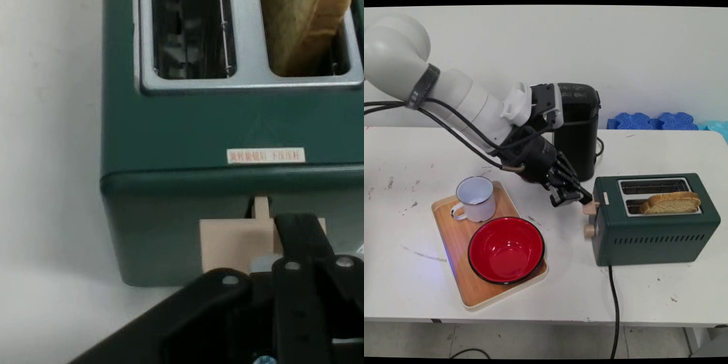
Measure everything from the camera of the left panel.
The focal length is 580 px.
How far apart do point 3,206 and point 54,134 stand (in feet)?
0.19

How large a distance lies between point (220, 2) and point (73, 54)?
185 millimetres

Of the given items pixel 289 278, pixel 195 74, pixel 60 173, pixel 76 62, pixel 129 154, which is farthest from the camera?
pixel 76 62

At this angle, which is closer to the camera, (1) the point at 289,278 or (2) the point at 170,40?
(1) the point at 289,278

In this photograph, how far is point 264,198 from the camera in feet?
0.73

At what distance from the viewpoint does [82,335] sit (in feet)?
1.14

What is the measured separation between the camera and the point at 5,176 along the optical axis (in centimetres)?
38.8

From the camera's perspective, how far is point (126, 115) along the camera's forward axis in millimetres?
225

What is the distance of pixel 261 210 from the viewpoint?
0.22m

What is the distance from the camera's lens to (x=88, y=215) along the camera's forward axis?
0.38 metres

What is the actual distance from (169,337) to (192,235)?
141mm

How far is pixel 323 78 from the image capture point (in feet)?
0.77

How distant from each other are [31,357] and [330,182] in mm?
215

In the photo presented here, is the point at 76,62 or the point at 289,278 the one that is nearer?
the point at 289,278

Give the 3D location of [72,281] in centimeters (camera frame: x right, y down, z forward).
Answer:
(-6.7, 6.1, 36.1)

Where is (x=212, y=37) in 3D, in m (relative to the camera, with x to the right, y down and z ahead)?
(0.017, -0.082, 0.329)

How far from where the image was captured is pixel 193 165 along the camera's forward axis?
21.6cm

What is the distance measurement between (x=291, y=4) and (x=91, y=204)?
7.32 inches

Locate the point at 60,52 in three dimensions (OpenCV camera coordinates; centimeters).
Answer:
(-8.8, -9.5, 42.9)

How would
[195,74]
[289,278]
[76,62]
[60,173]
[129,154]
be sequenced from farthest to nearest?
[76,62]
[60,173]
[195,74]
[129,154]
[289,278]

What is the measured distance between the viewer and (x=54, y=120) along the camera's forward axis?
0.41 m

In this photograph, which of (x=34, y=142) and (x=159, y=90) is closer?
(x=159, y=90)

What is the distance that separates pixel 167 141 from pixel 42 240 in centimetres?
17.9
